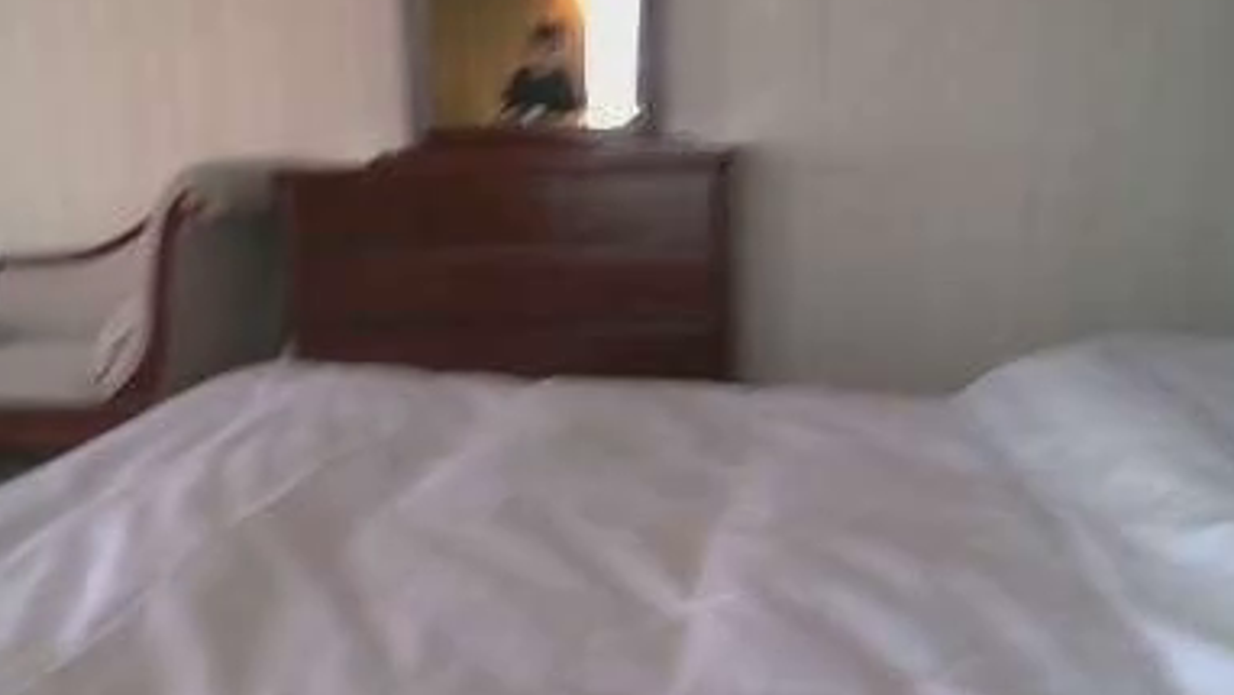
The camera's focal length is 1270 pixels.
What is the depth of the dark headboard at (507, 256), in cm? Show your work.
Actual size: about 108.9 cm
Opposite edges: (292, 256), (728, 256)
Size in pixels = 728 - 292 = 436 px
Depth = focal length * actual size / size in pixels = 1270 * 108.9 / 436 = 317.2 cm
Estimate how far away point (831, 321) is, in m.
3.365
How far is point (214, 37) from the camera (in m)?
3.589
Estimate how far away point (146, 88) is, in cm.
368.7
